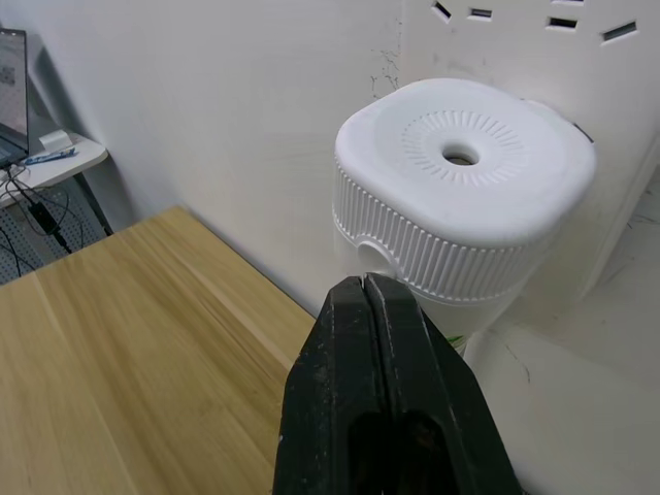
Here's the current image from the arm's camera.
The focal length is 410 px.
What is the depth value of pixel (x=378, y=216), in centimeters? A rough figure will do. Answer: 9
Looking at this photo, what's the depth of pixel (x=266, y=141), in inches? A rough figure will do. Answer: 13
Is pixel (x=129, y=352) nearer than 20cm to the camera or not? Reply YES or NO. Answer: NO
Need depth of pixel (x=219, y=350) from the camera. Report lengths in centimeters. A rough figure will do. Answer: 38
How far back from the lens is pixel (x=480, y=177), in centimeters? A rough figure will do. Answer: 9
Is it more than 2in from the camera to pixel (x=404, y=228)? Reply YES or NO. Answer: YES
